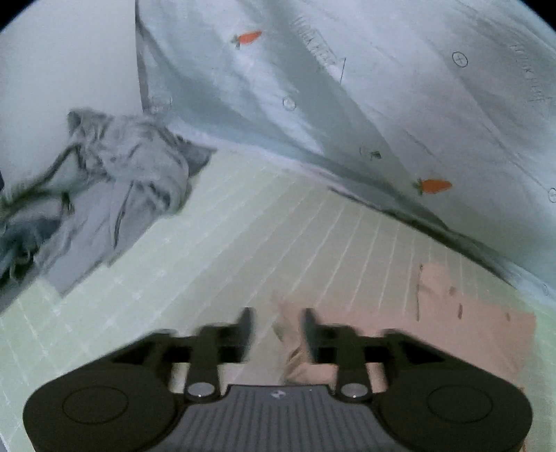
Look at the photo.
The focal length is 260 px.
quick q: the carrot-print grey-white bedsheet at (348, 87) farther from cam than the flat pale pink garment at (469, 330)?
=> yes
quick q: pixel (360, 112) farther from cam than pixel (280, 379)?
=> yes
quick q: pixel (361, 320) farther from cam than the pale green grid-lined mat at (215, 250)?
=> no
quick q: pixel (144, 300) farther from cam than pixel (136, 93)?
=> no
quick q: pixel (297, 115) farther from cam than pixel (153, 232)?
=> yes
Could you tell me how far apart pixel (144, 300) and the pale green grid-lined mat at (215, 250) really are? [mm] Just the number.
=> 123
Estimate the distance that separates the flat pale pink garment at (469, 330) and the carrot-print grey-white bedsheet at (348, 87). [mm] Just the number.
=> 448
How far would I have to move to get from pixel (136, 93) to pixel (153, 232) in a straight line? [mm] Just the number.
=> 413
